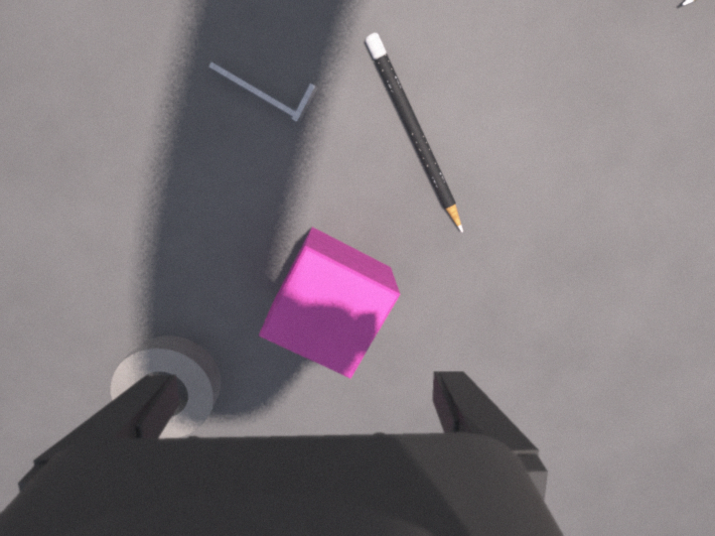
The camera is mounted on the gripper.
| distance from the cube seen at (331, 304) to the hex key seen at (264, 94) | 122 mm |
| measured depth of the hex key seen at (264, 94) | 261 mm |
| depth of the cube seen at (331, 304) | 242 mm |
